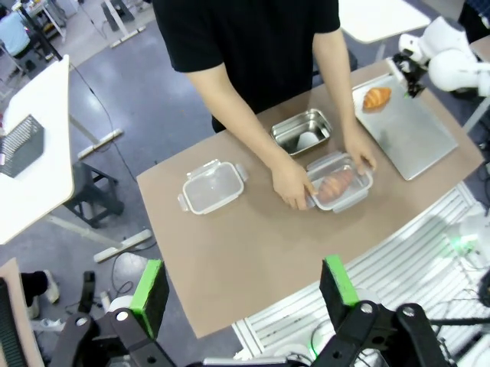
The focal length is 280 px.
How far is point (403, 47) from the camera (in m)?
0.63
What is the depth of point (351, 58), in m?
1.61
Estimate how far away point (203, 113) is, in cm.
216.6
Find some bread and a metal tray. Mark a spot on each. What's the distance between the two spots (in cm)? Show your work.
Bread: at (377, 97), depth ≈ 89.3 cm
Metal tray: at (308, 129), depth ≈ 93.1 cm
Gap in the image plane ≈ 28.6 cm
Depth gap = 93.1 − 89.3 = 3.8 cm
Total distance = √(gap in the image plane² + depth gap²) = √(28.6² + 3.8²) = 28.9 cm
